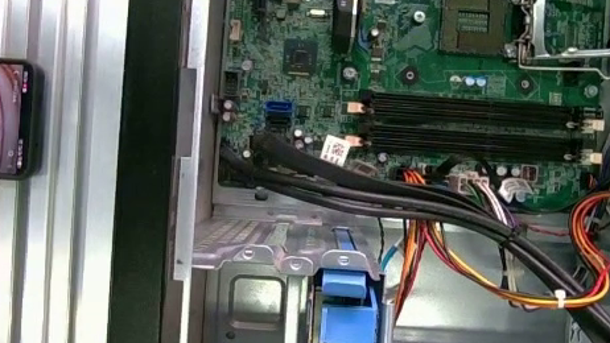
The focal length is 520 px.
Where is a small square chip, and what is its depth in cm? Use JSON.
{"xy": [299, 52], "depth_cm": 33.4}
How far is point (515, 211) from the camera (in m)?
0.333
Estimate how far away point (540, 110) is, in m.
0.333
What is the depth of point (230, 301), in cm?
35.1
